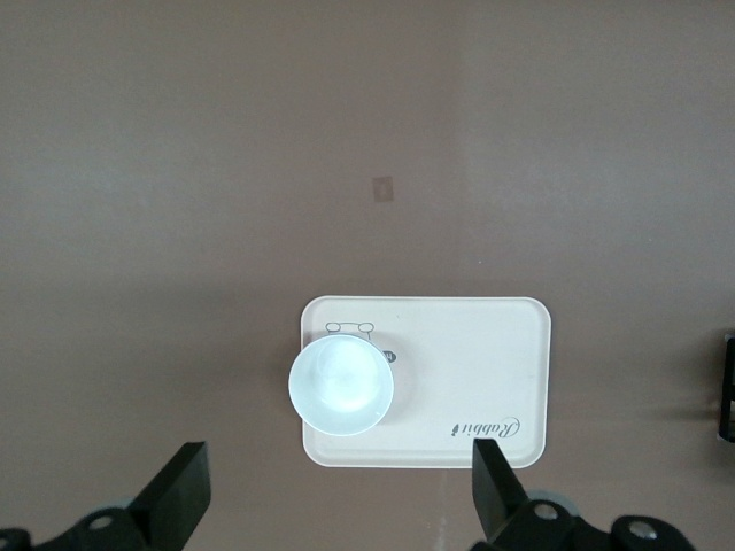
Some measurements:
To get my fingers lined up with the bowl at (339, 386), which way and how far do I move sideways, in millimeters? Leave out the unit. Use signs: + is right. -29
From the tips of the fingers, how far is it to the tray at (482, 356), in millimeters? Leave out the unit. 420
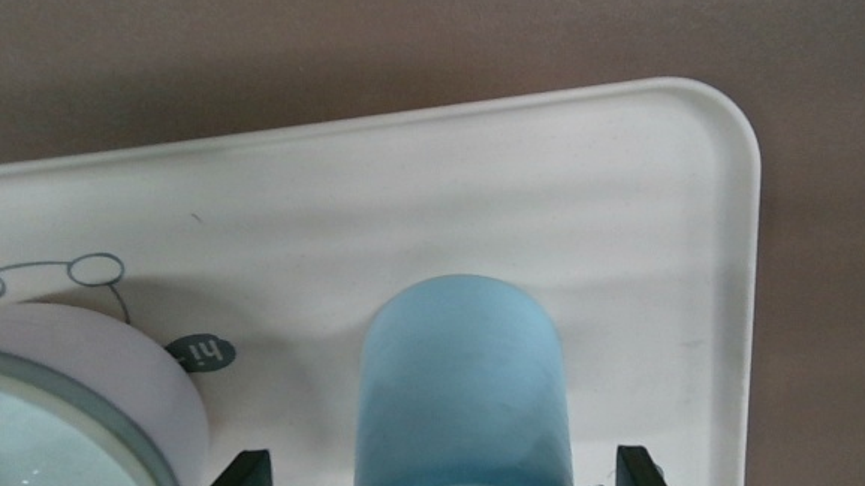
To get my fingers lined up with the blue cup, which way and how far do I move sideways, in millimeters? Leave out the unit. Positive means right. +6
